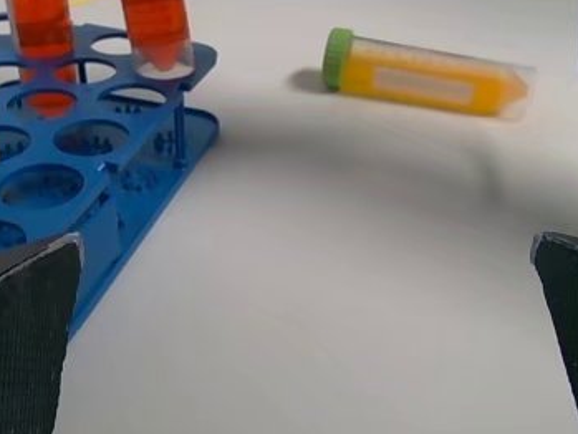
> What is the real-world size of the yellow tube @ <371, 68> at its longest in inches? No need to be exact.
5 in
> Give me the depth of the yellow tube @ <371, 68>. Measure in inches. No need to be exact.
15 in
